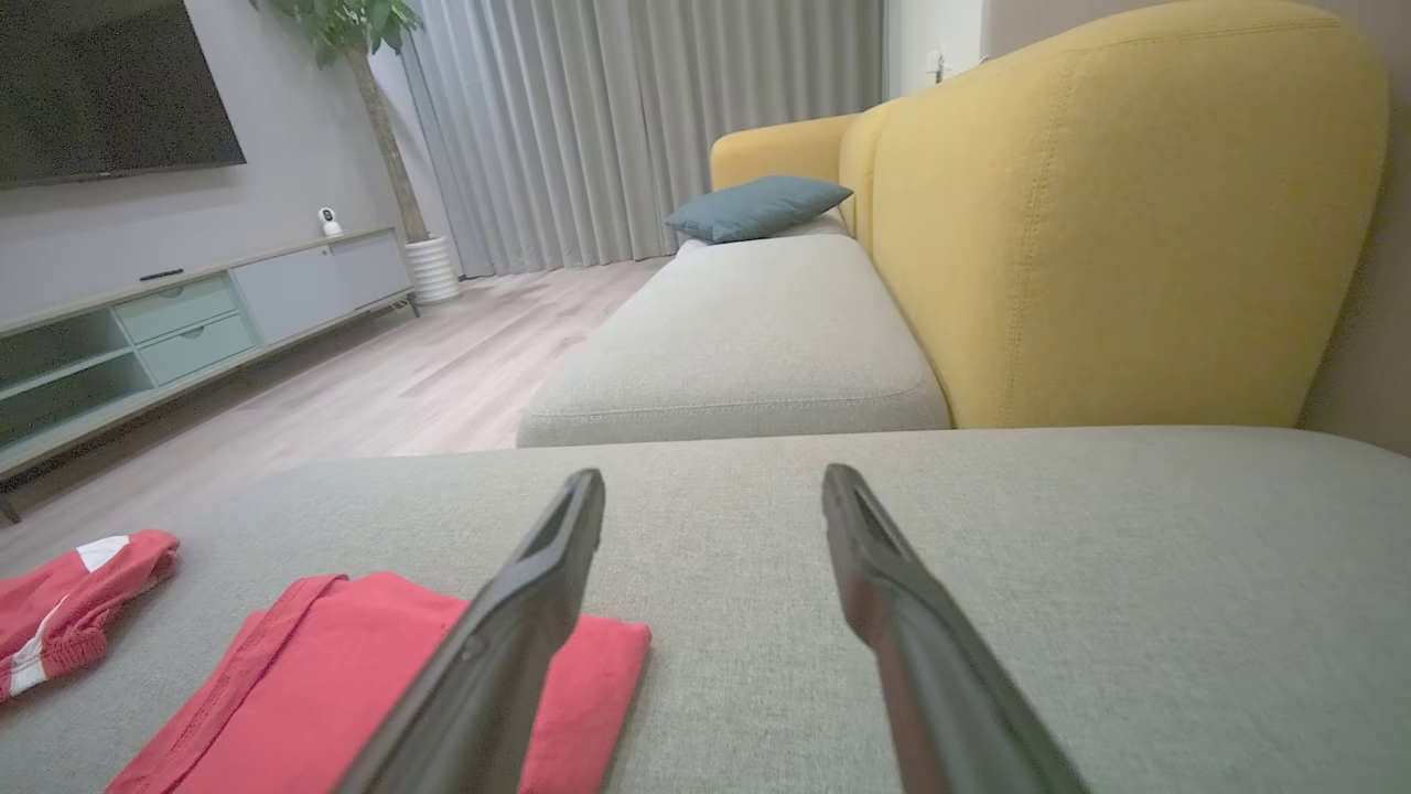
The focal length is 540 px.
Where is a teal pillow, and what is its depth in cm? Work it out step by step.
Location: (766, 205)
Opposite edges: (682, 231), (837, 185)
Size in pixels = √((837 - 682)² + (231 - 185)²) = 162 px
Real size ≈ 50.4 cm
Distance from the camera = focal length · real size / size in pixels = 540 · 50.4 / 162 = 168.0 cm
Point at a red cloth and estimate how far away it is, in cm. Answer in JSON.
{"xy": [271, 729], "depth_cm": 22.6}
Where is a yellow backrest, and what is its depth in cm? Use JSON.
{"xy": [1124, 180], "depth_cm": 43.4}
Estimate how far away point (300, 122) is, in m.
2.67
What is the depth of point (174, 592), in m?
0.39
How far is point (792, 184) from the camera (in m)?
1.73
